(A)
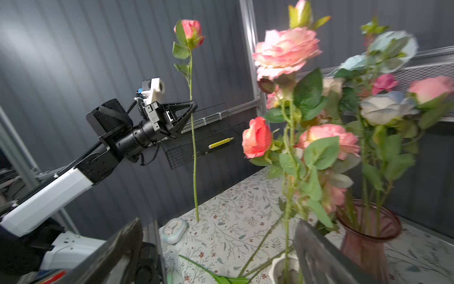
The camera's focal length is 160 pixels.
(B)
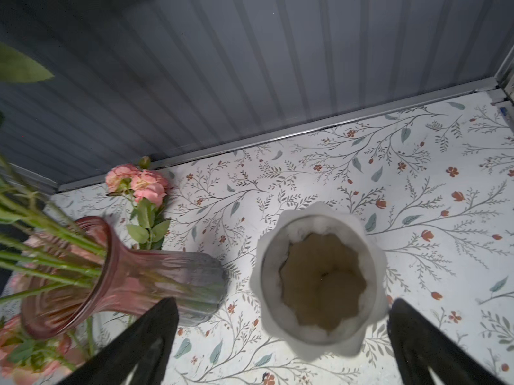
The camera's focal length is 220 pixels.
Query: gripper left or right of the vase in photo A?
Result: left
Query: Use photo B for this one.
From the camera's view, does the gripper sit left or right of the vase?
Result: right
